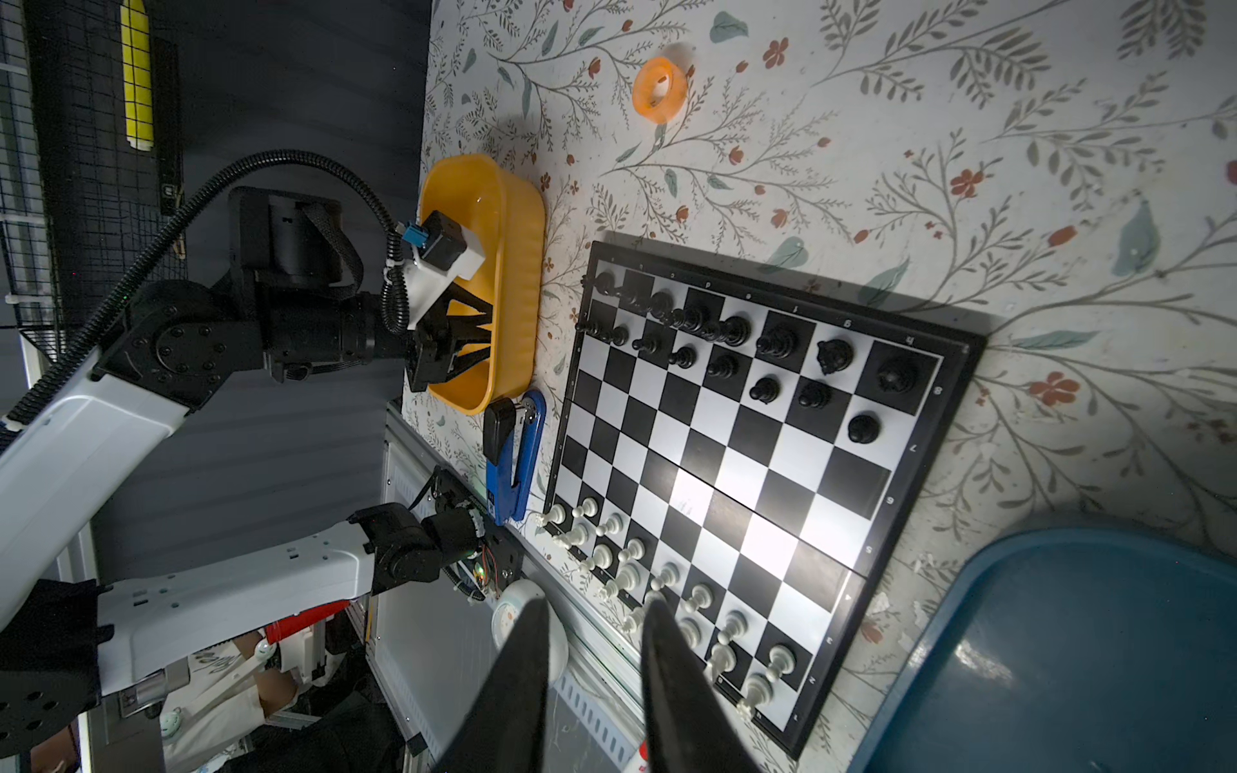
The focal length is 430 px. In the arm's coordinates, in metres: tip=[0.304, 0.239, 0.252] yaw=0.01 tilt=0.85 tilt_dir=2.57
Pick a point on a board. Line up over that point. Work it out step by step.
Board: at (745, 489)
Going straight down, the gripper lands at: (851, 452)
Gap right in the image: about -0.066 m
Gap up in the image: about -0.034 m
Image right, in the arm's axes = (cos(yaw), sin(yaw)) = (cos(0.01), sin(0.01)) = (1.000, 0.010)
Image up, in the arm's axes = (-sin(yaw), cos(yaw)) = (-0.010, 1.000)
Move = gap right * image right + gap up * image up = -0.066 * (1.000, 0.010) + (-0.034) * (-0.010, 1.000) = (-0.066, -0.035) m
Goal = tip + move = (0.304, 0.239) + (-0.066, -0.035) = (0.238, 0.204) m
Distance to move = sqrt((-0.066)^2 + (-0.035)^2) = 0.075 m
Lined up to begin with (within 0.02 m)? 0.075 >= 0.02, so no
